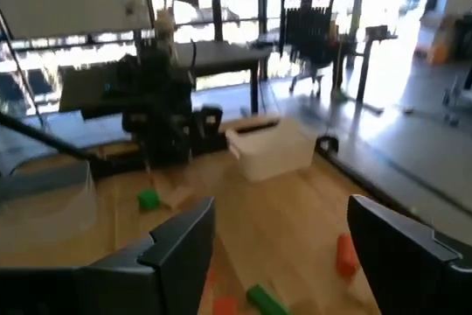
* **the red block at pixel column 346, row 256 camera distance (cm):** 44.2
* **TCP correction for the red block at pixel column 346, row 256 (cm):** 12.5 right and 24.3 down
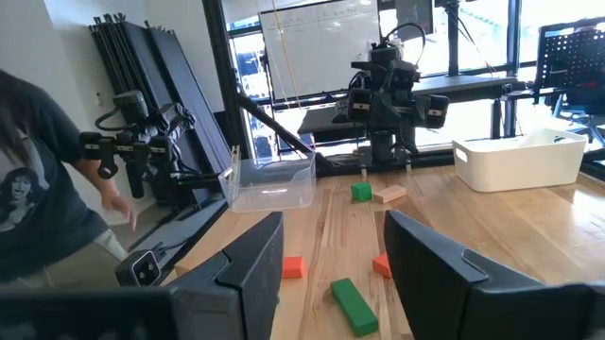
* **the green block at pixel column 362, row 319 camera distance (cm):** 31.2
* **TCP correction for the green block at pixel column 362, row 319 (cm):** 4.3 right and 19.6 down
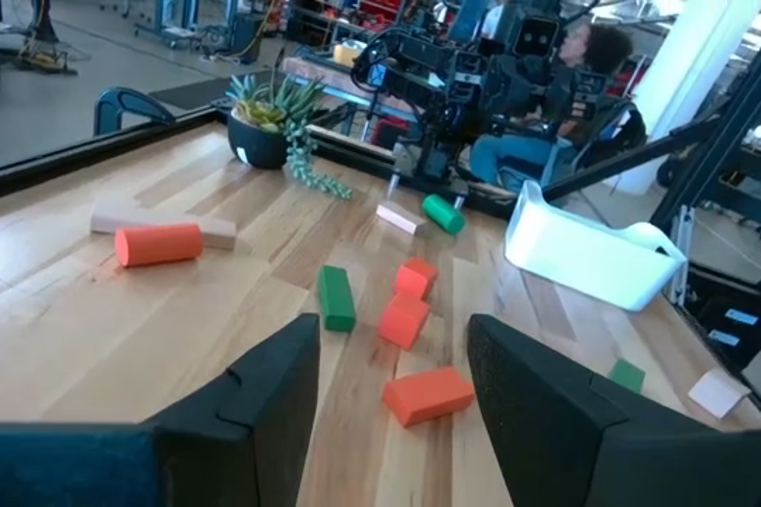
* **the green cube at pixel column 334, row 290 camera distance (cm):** 39.0
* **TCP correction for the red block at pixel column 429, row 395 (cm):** 3.6 right and 13.9 down
